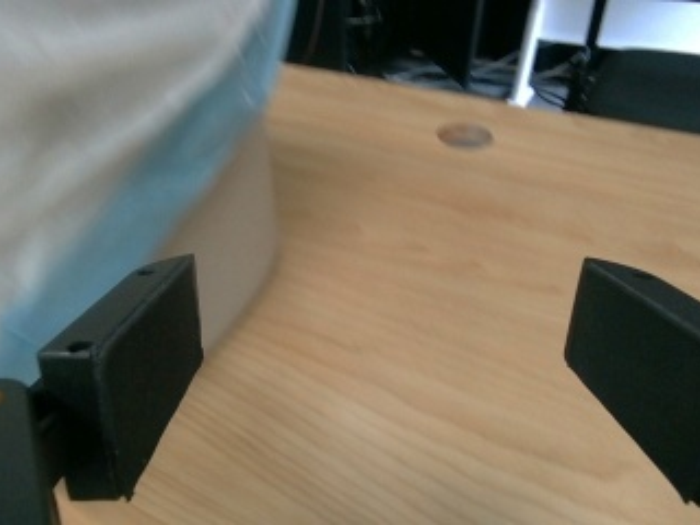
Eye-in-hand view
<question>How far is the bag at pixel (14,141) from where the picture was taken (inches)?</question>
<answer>5.0 inches</answer>
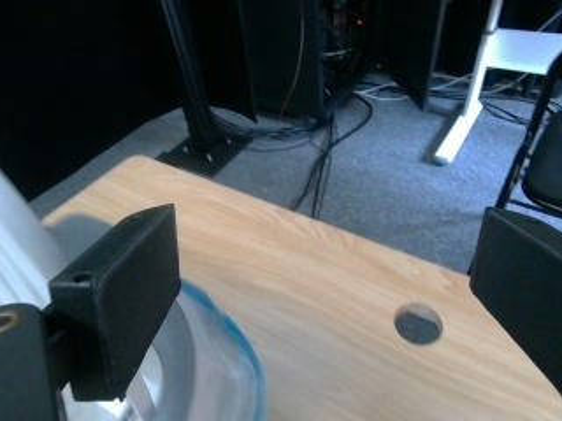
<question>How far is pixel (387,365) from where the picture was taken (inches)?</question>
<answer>14.9 inches</answer>
